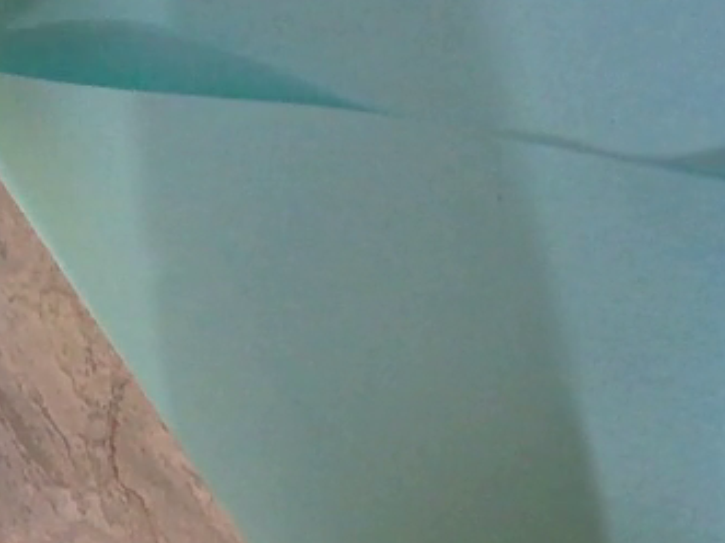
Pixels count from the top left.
which one is more distant the spot at x=185, y=29 or the spot at x=55, y=502 -> the spot at x=55, y=502
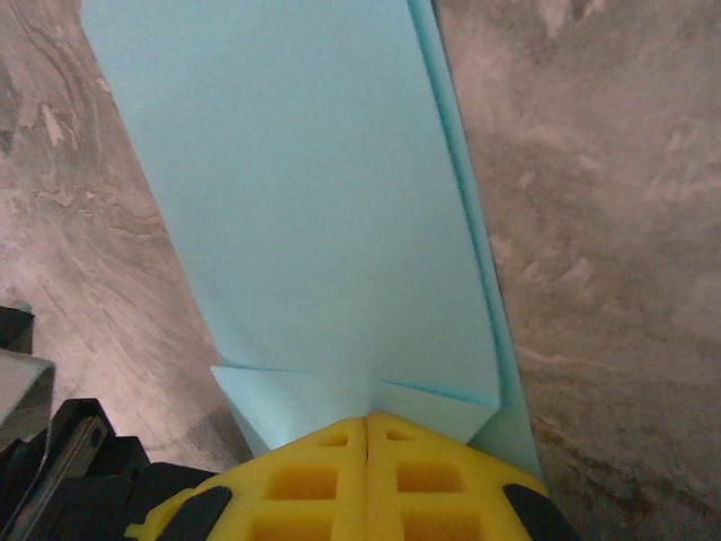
which one is more distant the spot at x=225, y=206 or the spot at x=53, y=289 -> the spot at x=53, y=289
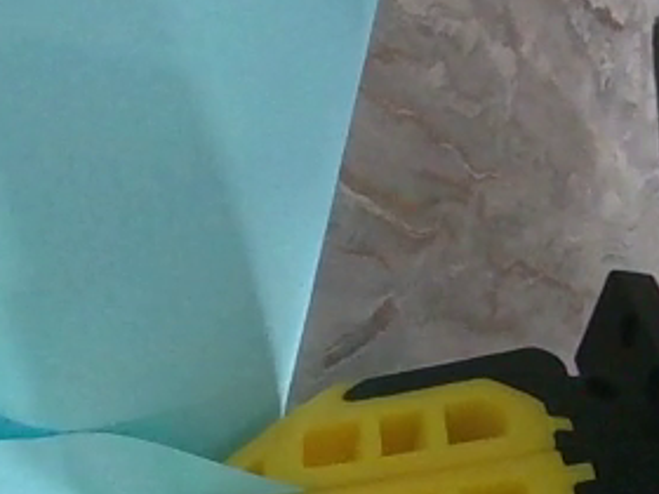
which one is more distant the spot at x=486, y=215 or the spot at x=196, y=481 -> the spot at x=486, y=215
